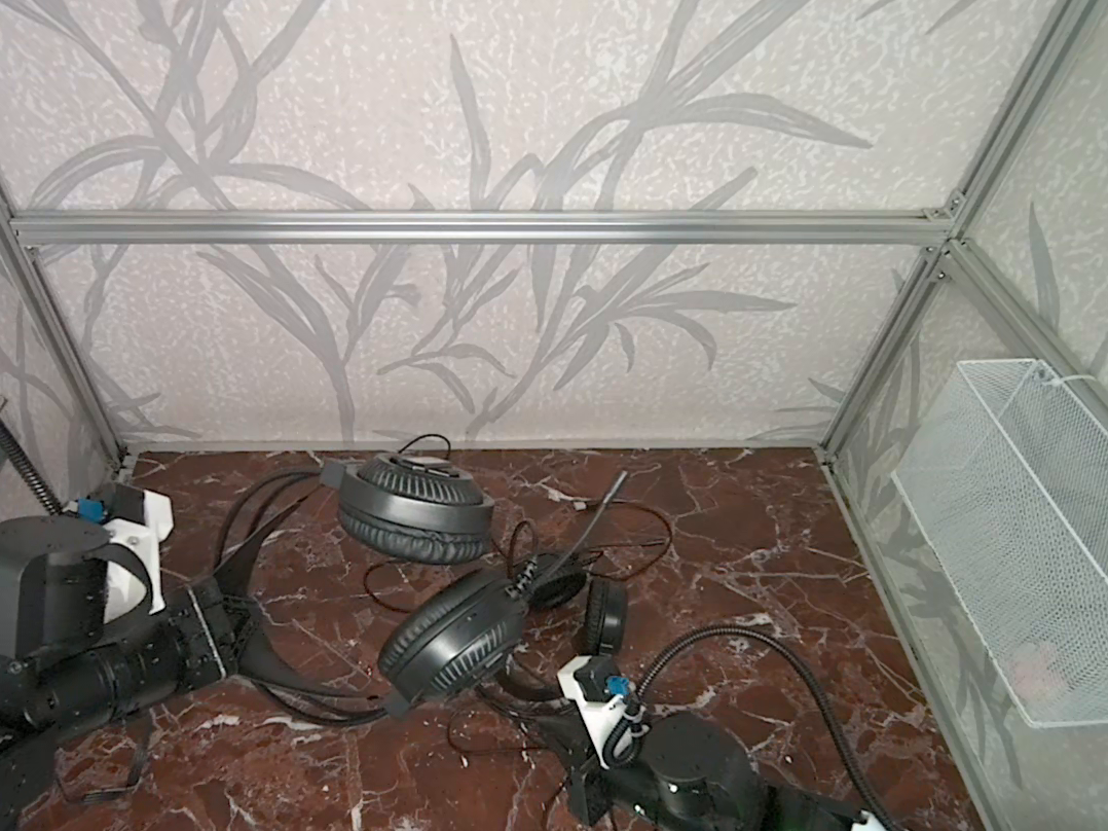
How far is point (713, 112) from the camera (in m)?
0.883
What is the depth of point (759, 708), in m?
0.960
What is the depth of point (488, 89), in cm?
86.1
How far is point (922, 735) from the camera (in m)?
0.929
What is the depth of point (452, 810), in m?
0.871
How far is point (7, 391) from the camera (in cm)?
100.0
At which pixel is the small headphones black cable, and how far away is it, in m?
(580, 505), 1.160 m
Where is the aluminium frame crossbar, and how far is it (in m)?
(28, 227), 0.957 m
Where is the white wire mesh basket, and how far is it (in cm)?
(1071, 620), 79.0 cm
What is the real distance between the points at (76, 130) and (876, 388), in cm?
114.7
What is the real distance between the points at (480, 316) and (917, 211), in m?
0.578
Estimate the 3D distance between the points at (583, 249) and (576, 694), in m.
0.633
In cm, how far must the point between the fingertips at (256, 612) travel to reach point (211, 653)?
10.9
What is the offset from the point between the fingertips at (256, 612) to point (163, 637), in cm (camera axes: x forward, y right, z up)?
-10.7, -3.1, -0.1
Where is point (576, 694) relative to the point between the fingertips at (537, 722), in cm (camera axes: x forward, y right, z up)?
-10.1, 2.1, 5.2
